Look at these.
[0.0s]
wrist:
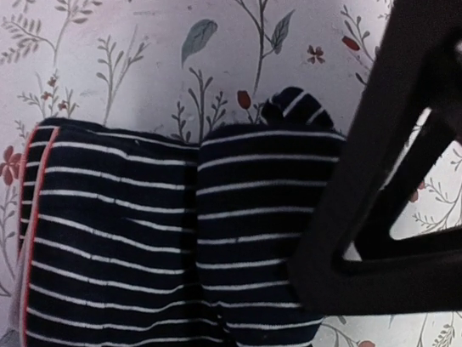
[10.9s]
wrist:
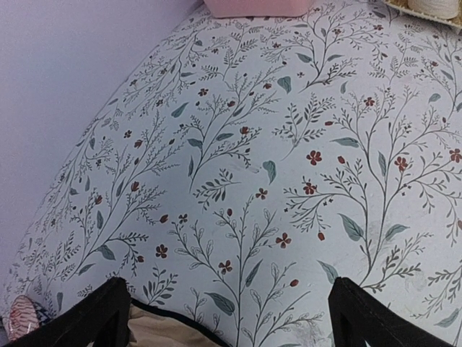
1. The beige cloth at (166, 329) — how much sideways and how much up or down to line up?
Left: 0.062 m, down: 0.143 m.
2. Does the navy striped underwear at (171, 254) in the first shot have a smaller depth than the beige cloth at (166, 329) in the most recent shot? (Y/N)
Y.
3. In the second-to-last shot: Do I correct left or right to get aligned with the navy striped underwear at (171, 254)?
Left.
